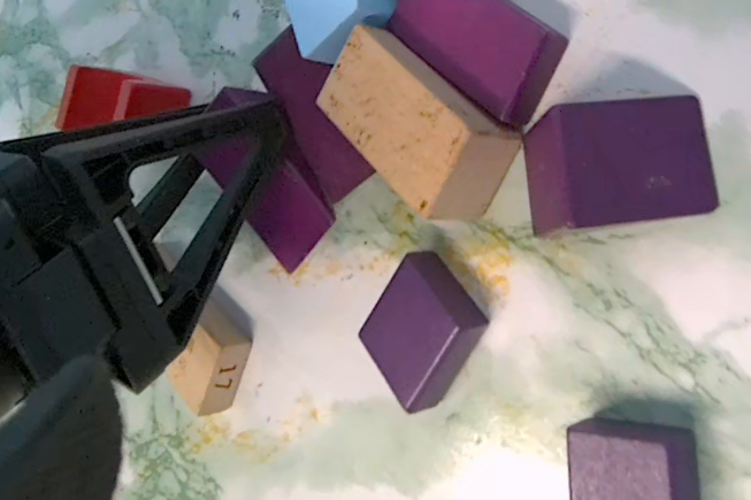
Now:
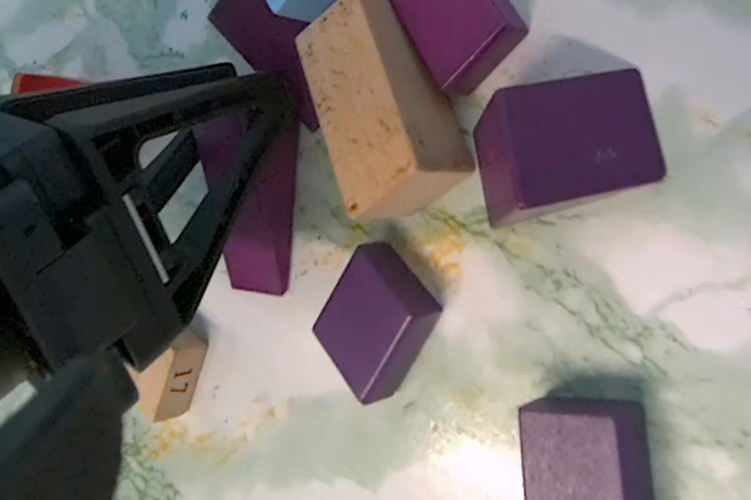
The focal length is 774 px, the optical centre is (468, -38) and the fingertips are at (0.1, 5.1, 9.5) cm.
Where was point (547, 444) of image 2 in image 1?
[596, 466]
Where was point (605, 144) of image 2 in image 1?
[657, 170]
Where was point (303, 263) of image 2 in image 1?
[347, 268]
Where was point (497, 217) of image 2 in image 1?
[545, 234]
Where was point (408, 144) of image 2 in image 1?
[448, 162]
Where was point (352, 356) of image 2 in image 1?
[397, 363]
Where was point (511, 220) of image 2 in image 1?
[559, 237]
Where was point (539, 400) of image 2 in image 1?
[587, 421]
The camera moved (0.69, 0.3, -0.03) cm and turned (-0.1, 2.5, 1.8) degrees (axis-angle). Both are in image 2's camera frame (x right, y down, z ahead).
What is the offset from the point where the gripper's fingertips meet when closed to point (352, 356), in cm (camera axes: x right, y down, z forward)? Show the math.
In image 1: (397, 363)
Lens distortion: small
Without the rotation = (397, 363) rotated by (0.1, -2.5, -1.8) degrees = (376, 366)
Shift in x = 376 − 352 = 24 px
Pixels from centre = 376 − 468 = -92 px
Depth = (focal length × move right − pixels from centre × move ahead) ÷ shift = (774 × 0.69 − (-92) × (-0.03)) ÷ 24 = (534.06 − 2.76) ÷ 24 = 531.3 ÷ 24 = 22.1 cm
Right of the camera ≈ -3.3 cm
Down from the camera ≈ 10.6 cm
Offset = (right, down, depth) − fingertips = (-3.3, 10.6, 22.1) − (0.1, 5.1, 9.5) = (-3.4, 5.5, 12.6) cm
If I closed now, would that point be between the fingertips? no
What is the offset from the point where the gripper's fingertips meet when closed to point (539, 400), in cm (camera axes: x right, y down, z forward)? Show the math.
In image 1: (587, 421)
Lens distortion: small
Without the rotation = (587, 421) rotated by (0.1, -2.5, -1.8) degrees = (567, 413)
Shift in x = 567 − 539 = 28 px
Pixels from centre = 567 − 468 = 99 px
Depth = (focal length × move right − pixels from centre × move ahead) ÷ shift = (774 × 0.69 − 99 × (-0.03)) ÷ 28 = (534.06 − (-2.97)) ÷ 28 = 537.03 ÷ 28 = 19.2 cm
Right of the camera ≈ 1.8 cm
Down from the camera ≈ 10.2 cm
Offset = (right, down, depth) − fingertips = (1.8, 10.2, 19.2) − (0.1, 5.1, 9.5) = (1.7, 5.1, 9.7) cm
If I closed now, would that point be between the fingertips? no
